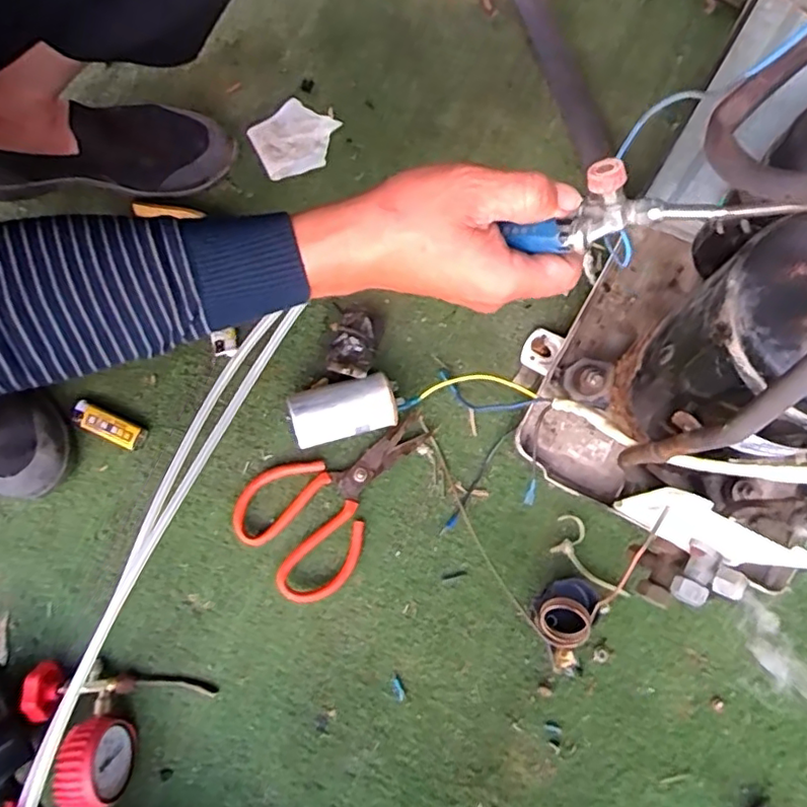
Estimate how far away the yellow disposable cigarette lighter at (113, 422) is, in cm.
57.6
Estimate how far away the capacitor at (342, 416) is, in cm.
54.3
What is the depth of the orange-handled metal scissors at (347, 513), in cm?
54.0
